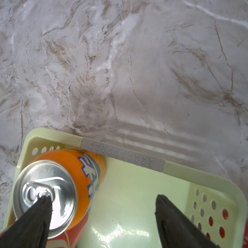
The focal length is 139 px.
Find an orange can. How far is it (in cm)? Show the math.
Location: (58, 184)
Edge pixels: (23, 169), (89, 204)
Size in pixels = √((89 - 23)² + (204 - 169)²) = 75 px
Physical size ≈ 6.2 cm
Depth = focal length × physical size / size in pixels = 139 × 6.2 / 75 = 11.5 cm
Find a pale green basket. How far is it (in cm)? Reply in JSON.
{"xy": [208, 176], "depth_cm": 11.5}
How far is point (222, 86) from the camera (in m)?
0.19
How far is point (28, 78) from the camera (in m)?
0.26
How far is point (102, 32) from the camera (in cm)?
23.7
